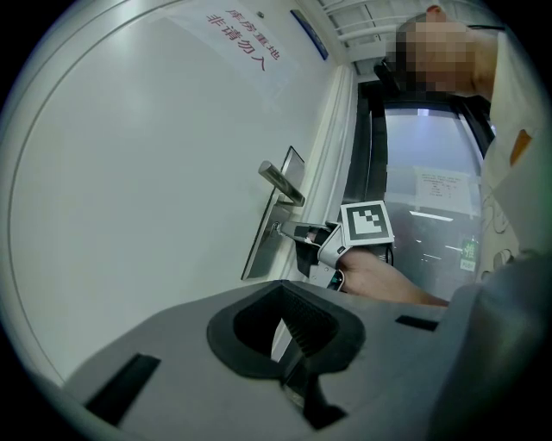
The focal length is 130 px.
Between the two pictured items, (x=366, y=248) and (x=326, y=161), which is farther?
(x=326, y=161)

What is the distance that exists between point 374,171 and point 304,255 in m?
0.719

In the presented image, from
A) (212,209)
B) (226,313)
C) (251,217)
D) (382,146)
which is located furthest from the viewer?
(382,146)

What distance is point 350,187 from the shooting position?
58.5 centimetres

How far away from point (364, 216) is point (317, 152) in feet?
0.929

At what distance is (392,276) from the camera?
13.8cm

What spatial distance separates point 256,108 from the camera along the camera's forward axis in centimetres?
21.0

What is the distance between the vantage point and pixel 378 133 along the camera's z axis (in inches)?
25.66

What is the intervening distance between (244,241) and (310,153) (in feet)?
1.029

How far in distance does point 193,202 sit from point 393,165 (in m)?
0.927

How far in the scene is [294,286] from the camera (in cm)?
9.7

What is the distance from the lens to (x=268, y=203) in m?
0.282

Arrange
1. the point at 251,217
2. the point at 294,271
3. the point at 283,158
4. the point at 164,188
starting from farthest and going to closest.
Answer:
the point at 294,271 → the point at 283,158 → the point at 251,217 → the point at 164,188

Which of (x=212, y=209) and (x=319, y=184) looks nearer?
(x=212, y=209)

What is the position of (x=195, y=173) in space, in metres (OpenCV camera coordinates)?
(-0.120, -0.068, 0.167)

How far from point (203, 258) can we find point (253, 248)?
104 millimetres

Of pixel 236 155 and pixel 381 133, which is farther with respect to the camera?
pixel 381 133

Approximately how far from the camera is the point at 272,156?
0.869 feet

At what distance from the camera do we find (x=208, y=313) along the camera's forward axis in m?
0.060

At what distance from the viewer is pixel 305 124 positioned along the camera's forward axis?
32.8 cm

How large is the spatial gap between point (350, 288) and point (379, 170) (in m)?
0.758

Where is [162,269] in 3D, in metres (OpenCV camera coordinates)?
(-0.170, 0.073, 0.149)

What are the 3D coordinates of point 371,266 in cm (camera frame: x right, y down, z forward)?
(12.9, 6.5, 15.1)
